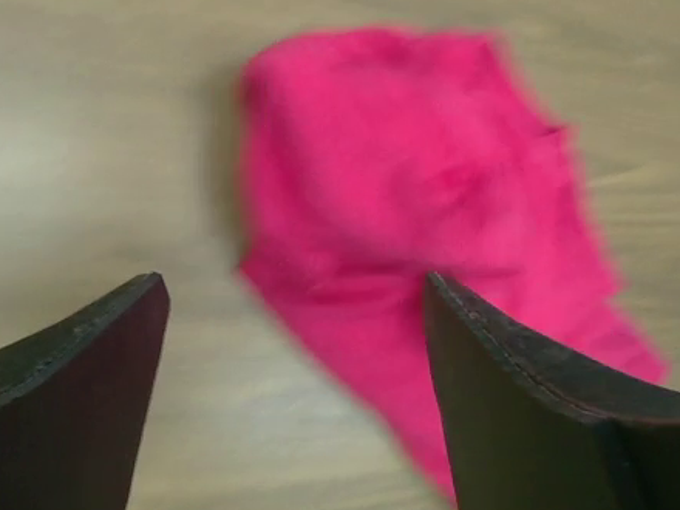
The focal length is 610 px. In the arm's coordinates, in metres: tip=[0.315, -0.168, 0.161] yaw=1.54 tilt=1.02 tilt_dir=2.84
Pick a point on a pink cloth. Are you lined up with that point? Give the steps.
Pink cloth: pixel (401, 158)
Going straight down, the gripper lands at: (183, 277)
Offset right in the picture ≈ 0.099 m
Offset up in the picture ≈ 0.058 m
Picture right, in the arm's axes = (cos(yaw), sin(yaw)) = (cos(1.54), sin(1.54)) = (0.031, 1.000)
Picture up, in the arm's axes = (-sin(yaw), cos(yaw)) = (-1.000, 0.031)
Move = offset right × picture right + offset up × picture up = 0.099 × (0.031, 1.000) + 0.058 × (-1.000, 0.031) = (-0.055, 0.101) m
Target = tip + move = (0.315, -0.168) + (-0.055, 0.101) = (0.260, -0.067) m
Distance to move = √((-0.055)² + 0.101²) = 0.115 m
Lined up (within 0.02 m)? 0.115 ≥ 0.02, so no
